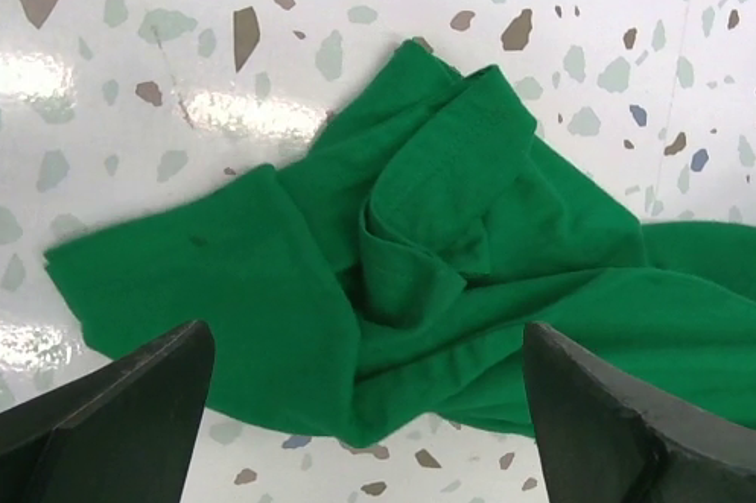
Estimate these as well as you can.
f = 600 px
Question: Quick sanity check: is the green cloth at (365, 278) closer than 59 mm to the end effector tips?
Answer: no

